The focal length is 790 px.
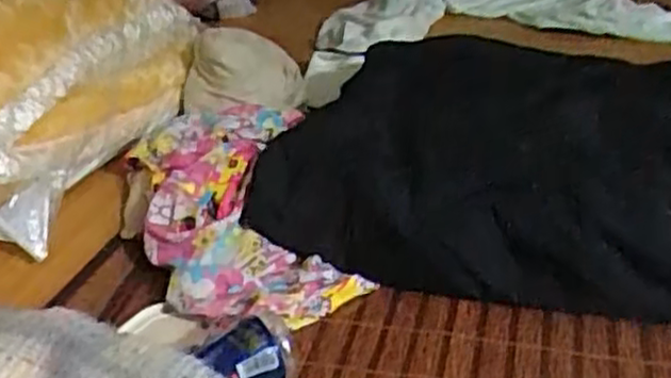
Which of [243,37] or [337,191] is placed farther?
[243,37]

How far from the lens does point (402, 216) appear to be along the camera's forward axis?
790 millimetres

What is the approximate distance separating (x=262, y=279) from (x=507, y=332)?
24.3 centimetres

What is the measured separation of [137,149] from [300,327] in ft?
0.949

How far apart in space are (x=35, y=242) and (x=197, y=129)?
0.660ft

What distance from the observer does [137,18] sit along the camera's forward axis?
100.3 centimetres

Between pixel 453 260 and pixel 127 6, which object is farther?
pixel 127 6

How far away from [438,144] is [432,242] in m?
0.102

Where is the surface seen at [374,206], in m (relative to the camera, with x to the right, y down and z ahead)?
(0.040, 0.017, 0.803)

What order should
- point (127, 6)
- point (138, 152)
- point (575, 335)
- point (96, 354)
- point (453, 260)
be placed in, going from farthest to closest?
point (127, 6) → point (138, 152) → point (453, 260) → point (575, 335) → point (96, 354)

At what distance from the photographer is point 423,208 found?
78.7 cm

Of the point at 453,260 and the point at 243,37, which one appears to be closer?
the point at 453,260

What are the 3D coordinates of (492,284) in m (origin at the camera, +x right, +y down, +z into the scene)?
(0.155, 0.095, 0.777)

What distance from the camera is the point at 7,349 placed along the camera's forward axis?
0.632 meters

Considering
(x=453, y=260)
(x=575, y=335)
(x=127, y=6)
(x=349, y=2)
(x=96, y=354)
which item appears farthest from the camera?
(x=349, y=2)

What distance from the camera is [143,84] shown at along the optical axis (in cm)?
98.7

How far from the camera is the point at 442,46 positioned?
3.004 ft

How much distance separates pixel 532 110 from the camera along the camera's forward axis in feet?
2.638

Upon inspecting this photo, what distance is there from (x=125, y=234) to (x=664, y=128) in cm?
57.1

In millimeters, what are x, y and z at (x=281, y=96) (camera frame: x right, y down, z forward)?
(-68, -118, 1003)

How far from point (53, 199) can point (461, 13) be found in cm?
78.1

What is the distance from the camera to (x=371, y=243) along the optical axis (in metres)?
0.790

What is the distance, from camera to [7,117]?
80.9cm
